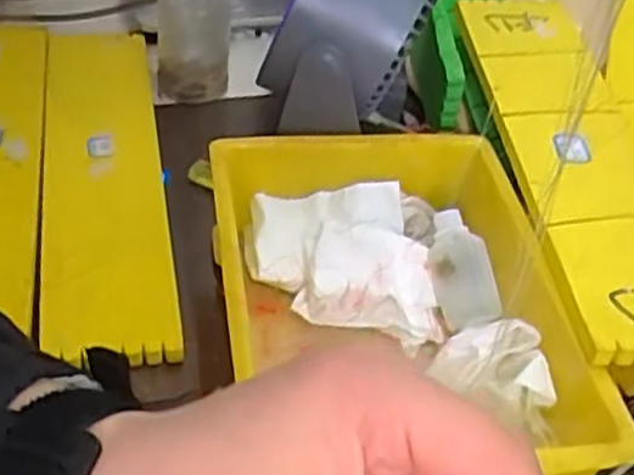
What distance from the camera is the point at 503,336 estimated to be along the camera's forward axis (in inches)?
17.96

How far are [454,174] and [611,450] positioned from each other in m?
0.226

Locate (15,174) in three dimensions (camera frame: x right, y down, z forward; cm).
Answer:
(-21.9, -4.5, 58.9)

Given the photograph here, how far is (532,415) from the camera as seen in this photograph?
422mm

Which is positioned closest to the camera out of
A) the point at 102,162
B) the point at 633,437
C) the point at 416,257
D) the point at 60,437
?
the point at 60,437

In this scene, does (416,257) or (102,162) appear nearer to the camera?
(416,257)

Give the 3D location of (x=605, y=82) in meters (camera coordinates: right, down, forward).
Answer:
(0.199, -0.107, 0.592)

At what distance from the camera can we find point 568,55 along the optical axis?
0.615 meters

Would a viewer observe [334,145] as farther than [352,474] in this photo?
Yes

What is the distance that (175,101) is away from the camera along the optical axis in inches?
26.99

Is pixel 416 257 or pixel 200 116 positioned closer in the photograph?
pixel 416 257

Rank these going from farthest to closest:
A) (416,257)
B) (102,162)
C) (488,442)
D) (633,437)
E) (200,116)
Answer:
(200,116) → (102,162) → (416,257) → (633,437) → (488,442)

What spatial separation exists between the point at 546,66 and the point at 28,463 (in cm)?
48.2

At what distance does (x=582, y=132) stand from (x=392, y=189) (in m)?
0.128

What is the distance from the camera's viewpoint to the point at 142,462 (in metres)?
0.223

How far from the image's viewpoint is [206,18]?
0.634 metres

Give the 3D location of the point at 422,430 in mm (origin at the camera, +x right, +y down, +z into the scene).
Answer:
(26, 48, 205)

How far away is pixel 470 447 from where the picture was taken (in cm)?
20.4

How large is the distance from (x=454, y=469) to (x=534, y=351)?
24.7 cm

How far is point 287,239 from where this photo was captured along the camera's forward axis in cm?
51.1

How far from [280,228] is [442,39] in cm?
21.0

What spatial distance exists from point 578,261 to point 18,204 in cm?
38.7

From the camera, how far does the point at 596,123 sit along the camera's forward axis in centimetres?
55.7
